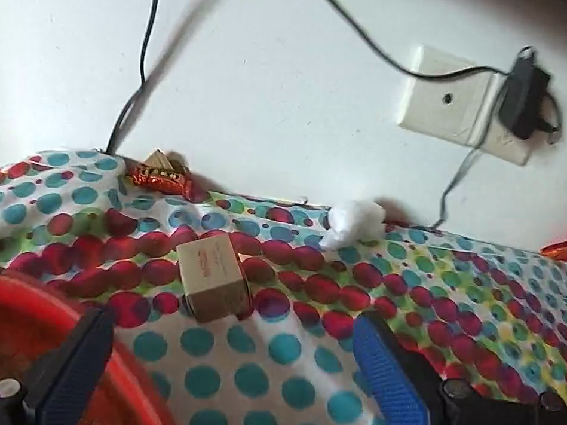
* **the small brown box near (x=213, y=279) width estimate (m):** 0.042
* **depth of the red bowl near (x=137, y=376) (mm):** 190
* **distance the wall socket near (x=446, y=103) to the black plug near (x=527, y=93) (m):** 0.087
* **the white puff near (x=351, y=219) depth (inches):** 13.2
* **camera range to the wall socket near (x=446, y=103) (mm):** 306
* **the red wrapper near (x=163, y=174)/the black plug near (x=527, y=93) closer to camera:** black plug
